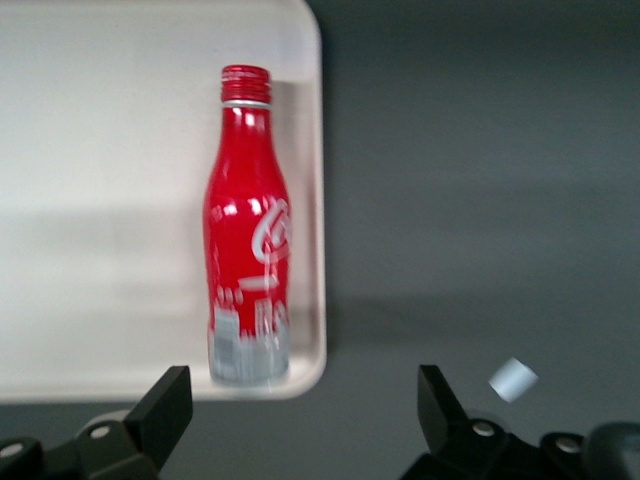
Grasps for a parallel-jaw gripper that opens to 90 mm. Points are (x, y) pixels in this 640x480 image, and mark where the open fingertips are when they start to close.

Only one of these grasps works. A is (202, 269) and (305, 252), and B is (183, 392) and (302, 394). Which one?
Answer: A

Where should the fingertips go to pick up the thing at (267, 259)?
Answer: [[194, 231], [309, 232]]

